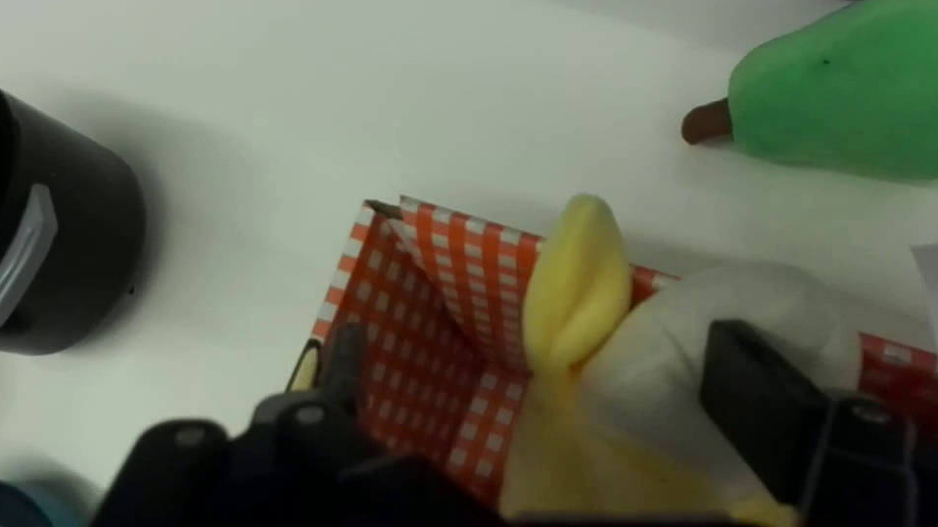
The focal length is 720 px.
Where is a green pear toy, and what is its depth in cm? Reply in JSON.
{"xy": [882, 83], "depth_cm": 23.4}
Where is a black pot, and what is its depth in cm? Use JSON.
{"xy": [86, 231], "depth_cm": 30.2}
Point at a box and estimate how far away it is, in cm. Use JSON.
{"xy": [395, 338], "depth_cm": 24.7}
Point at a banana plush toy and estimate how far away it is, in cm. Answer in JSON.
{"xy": [577, 299], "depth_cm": 18.1}
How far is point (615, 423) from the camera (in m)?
0.169
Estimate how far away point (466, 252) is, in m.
0.219
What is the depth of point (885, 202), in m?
0.272
